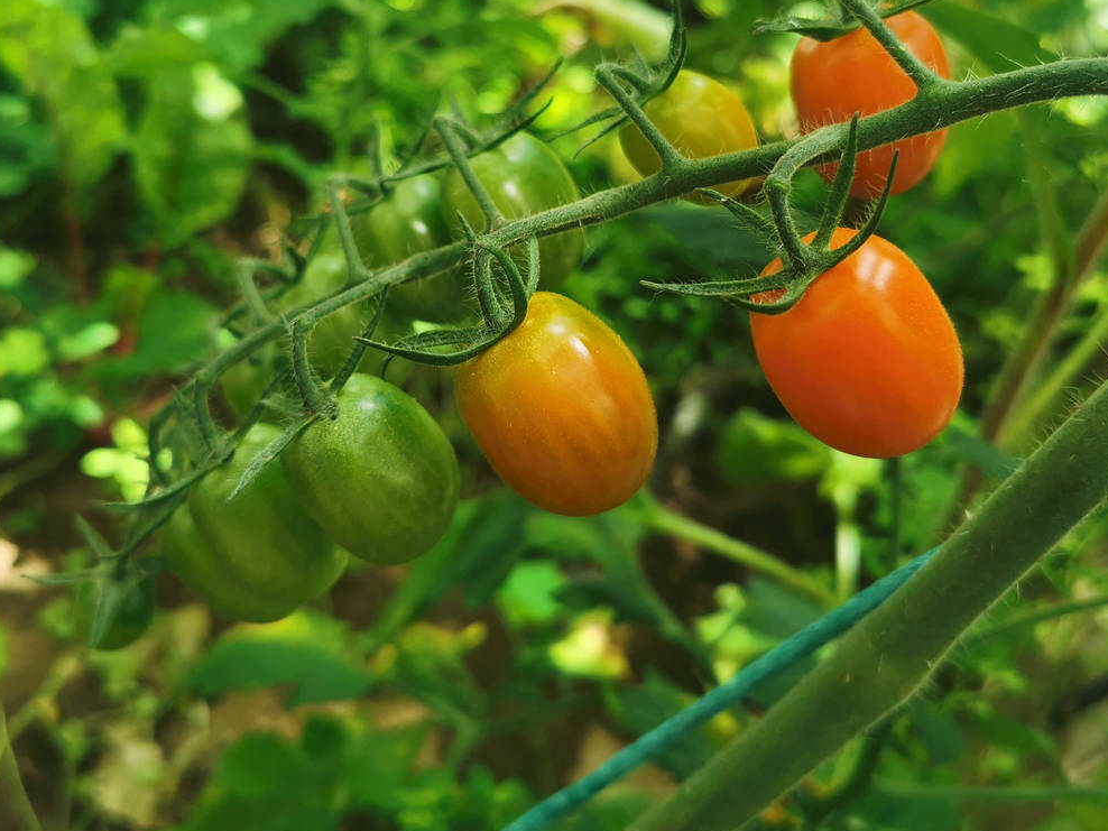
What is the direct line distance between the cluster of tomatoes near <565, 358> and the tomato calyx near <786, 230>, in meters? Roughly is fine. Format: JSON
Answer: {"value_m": 0.04}
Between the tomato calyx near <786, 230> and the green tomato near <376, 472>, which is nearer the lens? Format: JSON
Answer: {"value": "tomato calyx"}
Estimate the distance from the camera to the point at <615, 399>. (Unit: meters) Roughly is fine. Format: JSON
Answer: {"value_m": 0.18}
